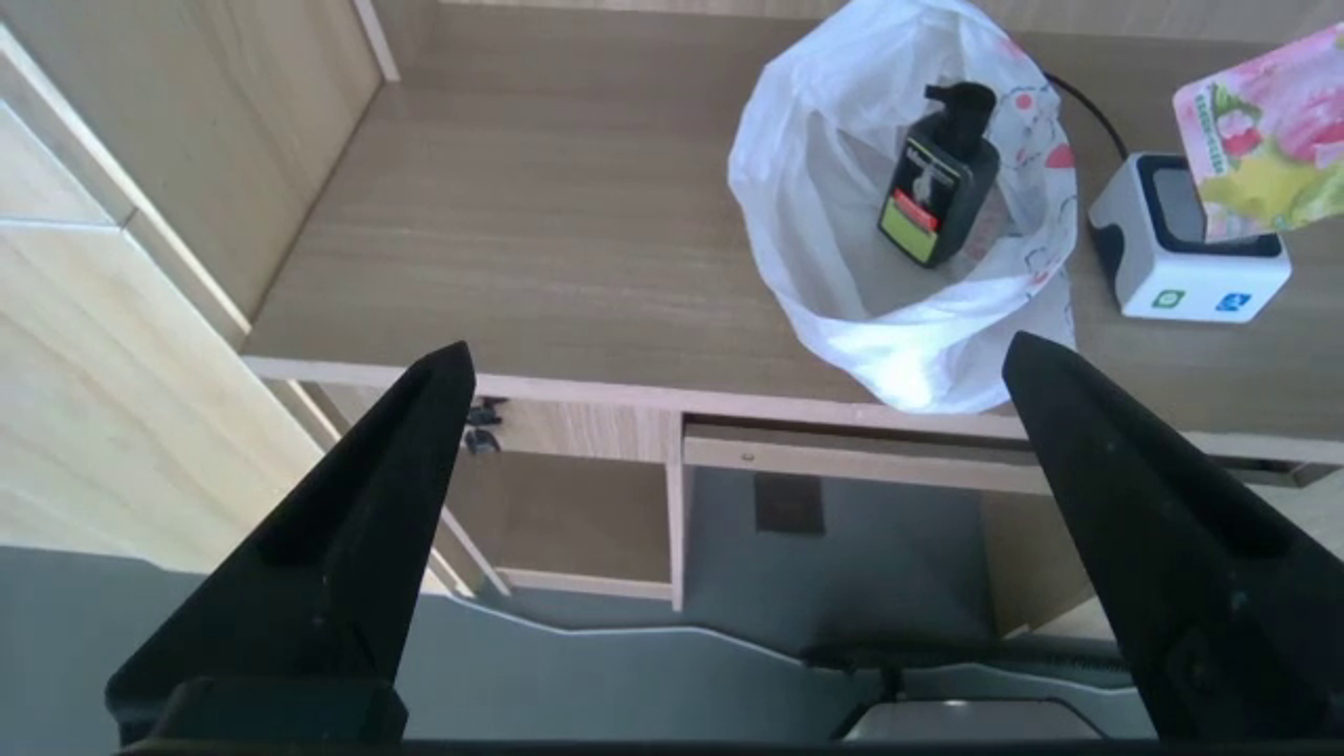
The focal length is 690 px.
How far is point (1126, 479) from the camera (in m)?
0.093
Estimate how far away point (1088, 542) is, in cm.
10.3
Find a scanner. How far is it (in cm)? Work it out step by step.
Position in the image: (1177, 265)
Opposite edges: (1103, 193), (1251, 318)
Size in the image = sqrt((1251 - 1103)^2 + (318 - 193)^2) = 194 px
Actual size: about 12.8 cm
Depth = focal length * actual size / size in the image = 690 * 12.8 / 194 = 45.5 cm
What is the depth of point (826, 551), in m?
1.097
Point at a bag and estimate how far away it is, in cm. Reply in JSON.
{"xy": [922, 345], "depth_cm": 39.3}
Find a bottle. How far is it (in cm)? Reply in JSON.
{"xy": [939, 179], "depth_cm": 45.2}
